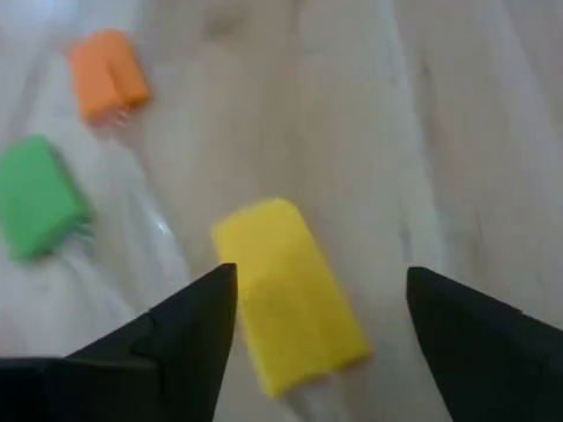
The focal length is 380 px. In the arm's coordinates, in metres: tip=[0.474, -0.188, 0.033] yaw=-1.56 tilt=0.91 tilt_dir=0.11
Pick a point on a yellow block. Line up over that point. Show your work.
Yellow block: at (287, 294)
Spot straight below the gripper: (324, 288)
Error right in the image ≈ -0.011 m
Error up in the image ≈ -0.002 m
Image right, in the arm's axes = (cos(yaw), sin(yaw)) = (cos(-1.56), sin(-1.56)) = (0.011, -1.000)
Image up, in the arm's axes = (-sin(yaw), cos(yaw)) = (1.000, 0.011)
Move = error right · image right + error up · image up = -0.011 · (0.011, -1.000) + (-0.002) · (1.000, 0.011) = (-0.002, 0.011) m
Target = tip + move = (0.474, -0.188) + (-0.002, 0.011) = (0.472, -0.177) m
Distance to move = √((-0.002)² + 0.011²) = 0.011 m
Already lined up (within 0.02 m)? 0.011 < 0.02, so yes
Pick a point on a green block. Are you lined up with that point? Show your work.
Green block: at (34, 195)
Spot straight below the gripper: (324, 288)
Error right in the image ≈ -0.114 m
Error up in the image ≈ 0.044 m
Image right, in the arm's axes = (cos(yaw), sin(yaw)) = (cos(-1.56), sin(-1.56)) = (0.011, -1.000)
Image up, in the arm's axes = (-sin(yaw), cos(yaw)) = (1.000, 0.011)
Move = error right · image right + error up · image up = -0.114 · (0.011, -1.000) + 0.044 · (1.000, 0.011) = (0.043, 0.114) m
Target = tip + move = (0.474, -0.188) + (0.043, 0.114) = (0.517, -0.074) m
Distance to move = √(0.043² + 0.114²) = 0.122 m
Lined up (within 0.02 m)? 0.122 ≥ 0.02, so no
